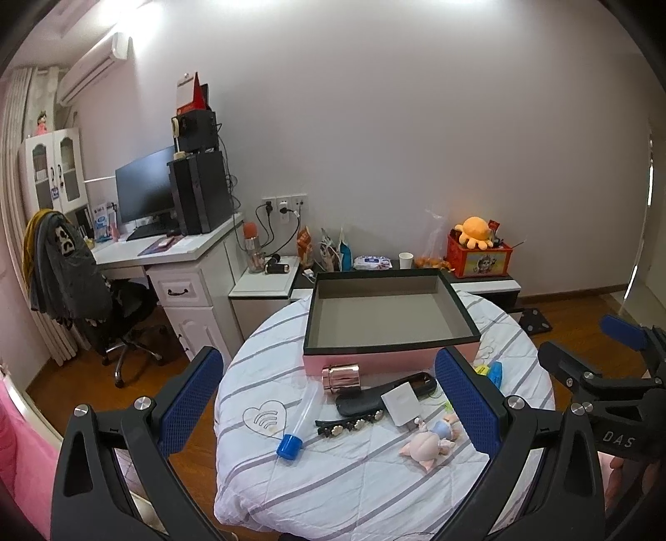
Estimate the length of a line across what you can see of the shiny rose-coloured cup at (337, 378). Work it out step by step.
Actual span ≈ 5.3 cm
Edge pixels: (321, 380), (360, 377)
Span in the image = sqrt((360 - 321)^2 + (380 - 377)^2) = 39 px
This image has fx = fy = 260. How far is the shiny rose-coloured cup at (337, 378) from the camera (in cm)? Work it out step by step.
Depth = focal length * actual span / span in the image = 260 * 5.3 / 39 = 35.3 cm
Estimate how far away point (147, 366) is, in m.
1.268
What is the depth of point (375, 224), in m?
1.330
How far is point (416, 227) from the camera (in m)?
1.312
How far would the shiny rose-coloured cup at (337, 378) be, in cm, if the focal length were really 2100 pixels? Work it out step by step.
Depth = focal length * actual span / span in the image = 2100 * 5.3 / 39 = 285.4 cm
